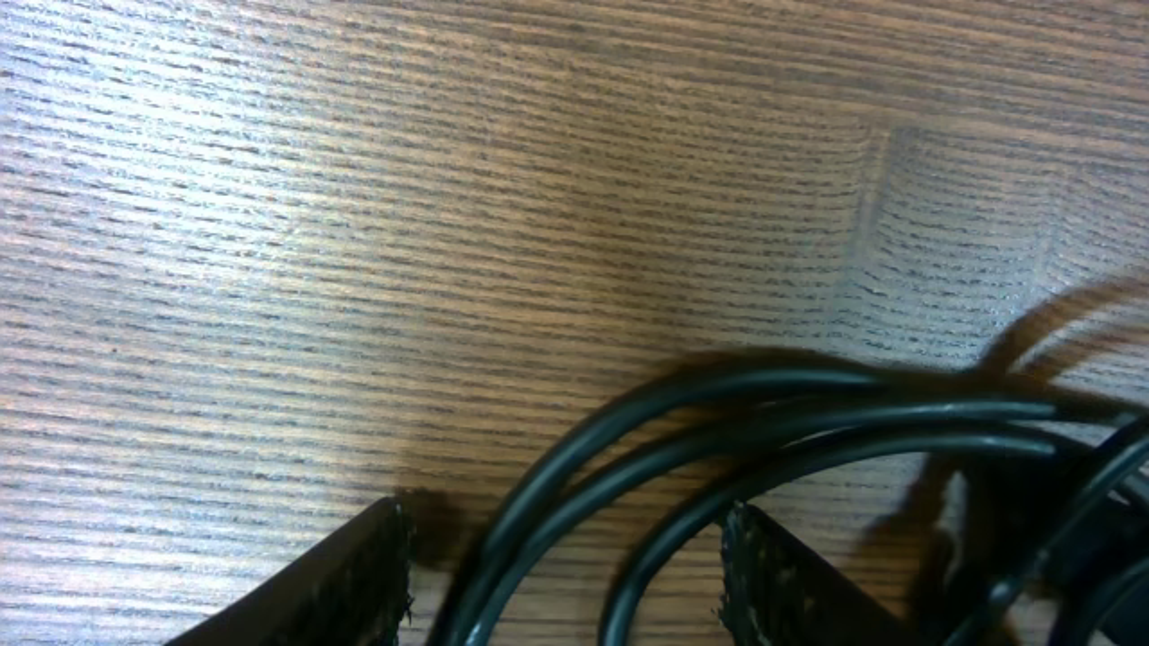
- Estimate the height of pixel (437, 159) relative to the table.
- It's 0.0 inches up.
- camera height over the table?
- It's 3.7 inches up.
